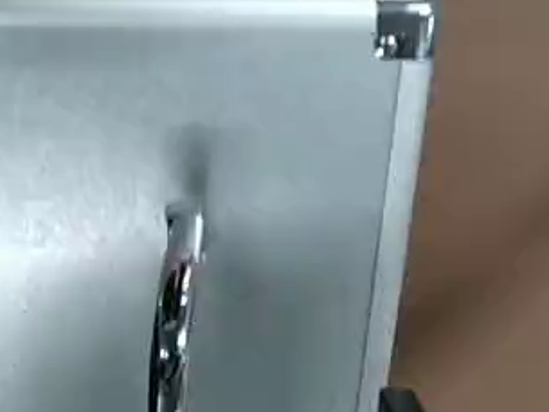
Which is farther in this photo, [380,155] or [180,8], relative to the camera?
[380,155]

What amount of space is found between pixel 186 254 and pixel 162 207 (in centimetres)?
1.6

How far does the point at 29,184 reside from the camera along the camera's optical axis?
0.20 meters

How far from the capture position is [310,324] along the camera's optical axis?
24.4cm

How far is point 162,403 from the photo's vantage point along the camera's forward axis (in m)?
0.21

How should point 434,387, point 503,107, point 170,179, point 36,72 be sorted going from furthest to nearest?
point 434,387 > point 503,107 > point 170,179 > point 36,72

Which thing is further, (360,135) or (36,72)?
(360,135)

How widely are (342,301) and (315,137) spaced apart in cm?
6.0

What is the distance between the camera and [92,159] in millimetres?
203

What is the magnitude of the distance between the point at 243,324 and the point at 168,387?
0.122ft

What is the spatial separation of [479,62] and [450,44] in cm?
2.1

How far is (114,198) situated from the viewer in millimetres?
210

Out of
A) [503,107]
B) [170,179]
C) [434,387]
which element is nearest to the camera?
[170,179]

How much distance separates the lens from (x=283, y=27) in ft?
0.67

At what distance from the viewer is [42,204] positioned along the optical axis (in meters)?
0.20

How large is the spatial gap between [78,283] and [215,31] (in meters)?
0.09

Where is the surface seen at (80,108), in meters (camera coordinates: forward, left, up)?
(0.197, 0.056, 0.028)

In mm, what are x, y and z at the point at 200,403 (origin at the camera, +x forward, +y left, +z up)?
(246, 26, -69)

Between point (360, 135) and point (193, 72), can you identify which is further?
point (360, 135)

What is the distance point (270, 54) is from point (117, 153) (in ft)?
0.18

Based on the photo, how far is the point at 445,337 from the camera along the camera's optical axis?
1.525 feet

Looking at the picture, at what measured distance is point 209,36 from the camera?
0.20m

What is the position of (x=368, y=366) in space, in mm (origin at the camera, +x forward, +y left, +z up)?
(258, -33, -57)
